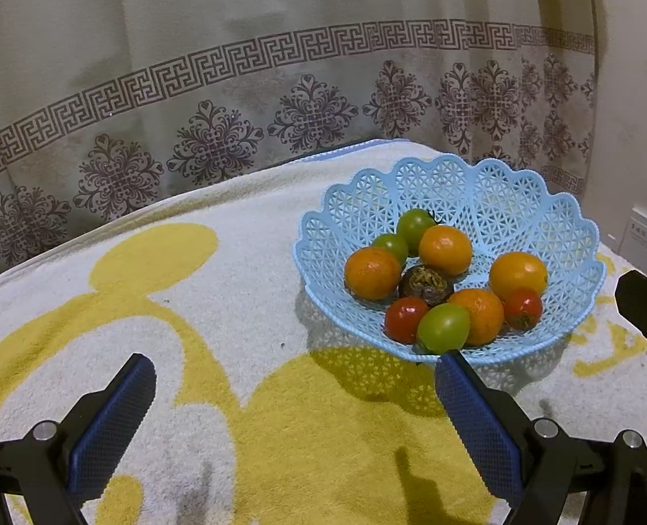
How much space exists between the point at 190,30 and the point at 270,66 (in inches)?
4.99

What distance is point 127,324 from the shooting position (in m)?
0.264

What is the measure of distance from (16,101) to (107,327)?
12.88 inches

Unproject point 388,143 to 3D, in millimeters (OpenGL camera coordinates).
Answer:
(94, 168, -477)

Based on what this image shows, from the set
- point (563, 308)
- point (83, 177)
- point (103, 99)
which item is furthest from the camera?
point (83, 177)

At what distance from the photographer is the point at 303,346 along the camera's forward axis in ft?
0.771

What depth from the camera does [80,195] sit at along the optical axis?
404 millimetres

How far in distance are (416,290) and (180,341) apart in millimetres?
175

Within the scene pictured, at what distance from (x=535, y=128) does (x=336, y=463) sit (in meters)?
0.911

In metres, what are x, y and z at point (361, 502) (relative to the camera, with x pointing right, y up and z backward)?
(0.022, -0.121, -0.148)

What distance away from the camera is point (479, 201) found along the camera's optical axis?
0.292 meters

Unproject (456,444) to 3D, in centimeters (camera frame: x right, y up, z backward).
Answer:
(7.4, -9.8, -16.4)

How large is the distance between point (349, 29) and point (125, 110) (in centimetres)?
34.3

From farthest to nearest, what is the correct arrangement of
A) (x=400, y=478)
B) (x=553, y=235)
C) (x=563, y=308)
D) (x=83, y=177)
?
1. (x=83, y=177)
2. (x=553, y=235)
3. (x=563, y=308)
4. (x=400, y=478)

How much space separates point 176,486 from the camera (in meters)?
0.160

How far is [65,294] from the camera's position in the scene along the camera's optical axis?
0.997 feet

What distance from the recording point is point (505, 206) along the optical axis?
276 mm

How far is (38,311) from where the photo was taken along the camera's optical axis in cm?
27.9

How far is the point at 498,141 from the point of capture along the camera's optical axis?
569 mm

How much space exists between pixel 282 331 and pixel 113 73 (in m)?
0.394

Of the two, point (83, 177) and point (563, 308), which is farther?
point (83, 177)

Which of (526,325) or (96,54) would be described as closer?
(526,325)
